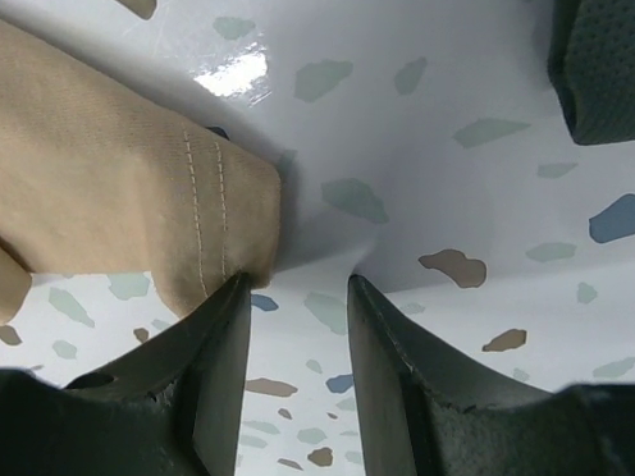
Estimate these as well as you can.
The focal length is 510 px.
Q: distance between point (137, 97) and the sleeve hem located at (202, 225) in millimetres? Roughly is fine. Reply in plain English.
The distance is about 36 mm.
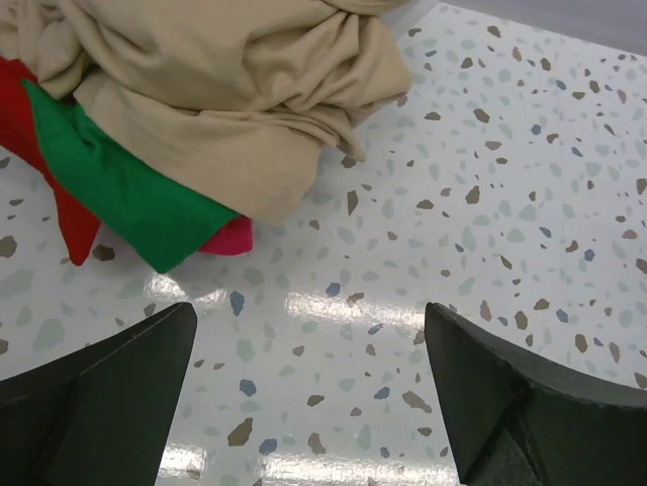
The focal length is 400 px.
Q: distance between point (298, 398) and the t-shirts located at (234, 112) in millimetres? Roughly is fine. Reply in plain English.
The distance is about 239 mm.
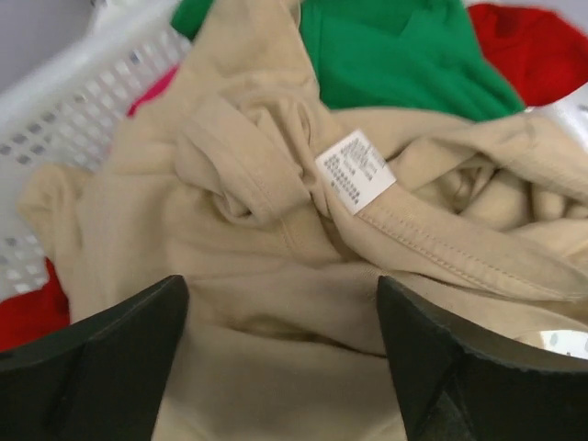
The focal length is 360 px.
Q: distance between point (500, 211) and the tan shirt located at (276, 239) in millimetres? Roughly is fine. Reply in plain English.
The distance is about 104 mm.
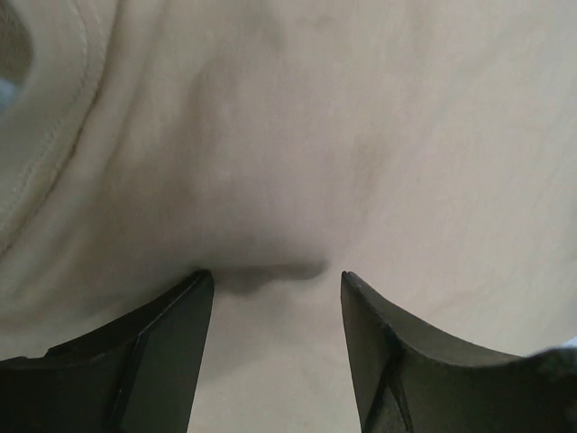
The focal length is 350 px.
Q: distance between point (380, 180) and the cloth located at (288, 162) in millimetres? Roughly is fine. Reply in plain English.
The distance is about 52 mm.
